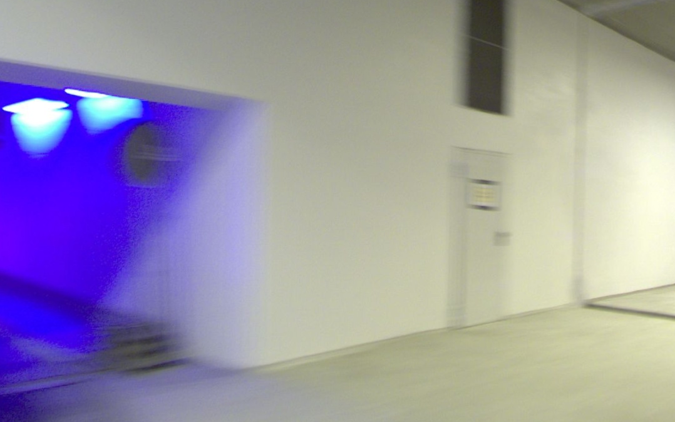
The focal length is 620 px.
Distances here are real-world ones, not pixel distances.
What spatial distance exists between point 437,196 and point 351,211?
53.2 inches

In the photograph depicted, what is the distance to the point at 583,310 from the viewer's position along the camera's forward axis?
8.52 metres

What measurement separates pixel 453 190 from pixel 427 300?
1.27 metres

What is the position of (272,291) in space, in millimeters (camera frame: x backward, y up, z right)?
(-5470, -683, -576)

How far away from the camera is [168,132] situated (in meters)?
6.35

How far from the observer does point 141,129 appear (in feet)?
18.4

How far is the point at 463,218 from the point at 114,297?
4145mm

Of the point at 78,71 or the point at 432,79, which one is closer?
the point at 78,71

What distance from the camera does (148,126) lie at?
5.66 meters

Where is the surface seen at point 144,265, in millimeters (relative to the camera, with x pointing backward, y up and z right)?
(-6666, -562, -2075)

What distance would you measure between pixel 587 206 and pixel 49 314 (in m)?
7.85

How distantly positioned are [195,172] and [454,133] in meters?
3.01

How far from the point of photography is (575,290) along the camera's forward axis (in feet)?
30.1

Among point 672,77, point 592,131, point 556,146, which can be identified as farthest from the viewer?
point 672,77

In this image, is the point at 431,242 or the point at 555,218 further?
the point at 555,218

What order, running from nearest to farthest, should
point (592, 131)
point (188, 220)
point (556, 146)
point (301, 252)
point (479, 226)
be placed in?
point (301, 252), point (188, 220), point (479, 226), point (556, 146), point (592, 131)

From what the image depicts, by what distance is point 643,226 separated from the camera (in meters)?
10.9

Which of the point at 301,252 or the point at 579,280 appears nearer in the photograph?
the point at 301,252

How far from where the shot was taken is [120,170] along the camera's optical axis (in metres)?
5.47

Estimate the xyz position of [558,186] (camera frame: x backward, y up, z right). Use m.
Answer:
(-8.85, 0.33, 3.15)

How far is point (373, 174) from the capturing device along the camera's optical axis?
247 inches

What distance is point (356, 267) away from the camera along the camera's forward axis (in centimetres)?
614

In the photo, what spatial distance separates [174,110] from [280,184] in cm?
156
